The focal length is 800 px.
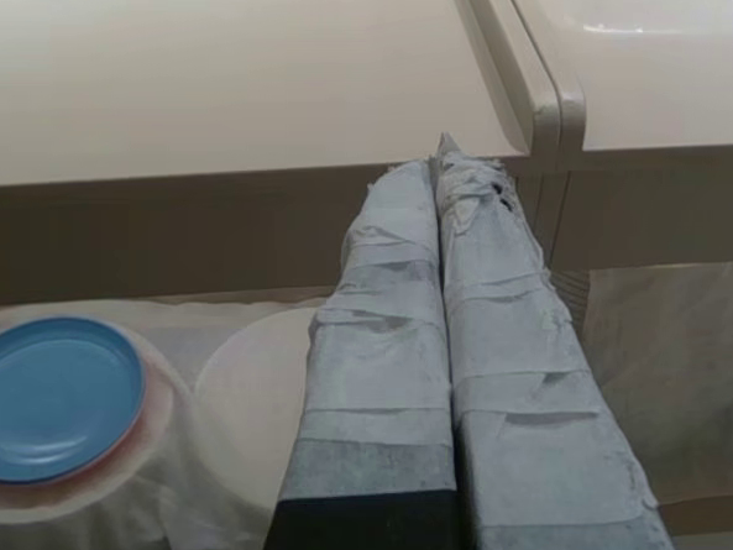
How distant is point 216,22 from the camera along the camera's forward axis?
0.541 m

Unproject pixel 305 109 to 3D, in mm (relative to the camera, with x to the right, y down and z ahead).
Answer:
(-37, -99, 468)

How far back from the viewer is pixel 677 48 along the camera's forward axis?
52.2 cm

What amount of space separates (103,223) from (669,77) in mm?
359

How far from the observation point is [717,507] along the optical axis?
834mm

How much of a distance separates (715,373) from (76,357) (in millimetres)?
658

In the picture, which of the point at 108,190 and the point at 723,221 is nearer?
the point at 108,190

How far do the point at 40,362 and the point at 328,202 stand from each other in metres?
0.540

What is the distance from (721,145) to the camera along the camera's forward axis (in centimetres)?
44.5

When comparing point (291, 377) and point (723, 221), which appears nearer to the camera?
point (723, 221)

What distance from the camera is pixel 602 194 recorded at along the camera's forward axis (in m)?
0.464

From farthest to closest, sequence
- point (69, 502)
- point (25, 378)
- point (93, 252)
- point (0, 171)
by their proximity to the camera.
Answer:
1. point (25, 378)
2. point (69, 502)
3. point (93, 252)
4. point (0, 171)

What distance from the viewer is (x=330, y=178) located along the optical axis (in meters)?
0.433

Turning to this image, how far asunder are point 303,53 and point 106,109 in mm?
130

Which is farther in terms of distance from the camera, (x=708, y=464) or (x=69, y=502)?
(x=708, y=464)

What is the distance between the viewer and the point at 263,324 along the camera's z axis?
904 millimetres

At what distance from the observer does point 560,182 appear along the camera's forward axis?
45.3 centimetres

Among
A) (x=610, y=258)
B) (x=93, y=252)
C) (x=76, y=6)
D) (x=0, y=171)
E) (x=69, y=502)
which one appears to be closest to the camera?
(x=0, y=171)

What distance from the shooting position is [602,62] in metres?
0.509

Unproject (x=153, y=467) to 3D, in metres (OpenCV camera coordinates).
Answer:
(-0.208, 0.187, 0.784)

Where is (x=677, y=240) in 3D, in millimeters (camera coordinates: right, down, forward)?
(197, -22, 500)

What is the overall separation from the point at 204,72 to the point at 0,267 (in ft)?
0.558

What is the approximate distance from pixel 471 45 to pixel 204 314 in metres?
0.516
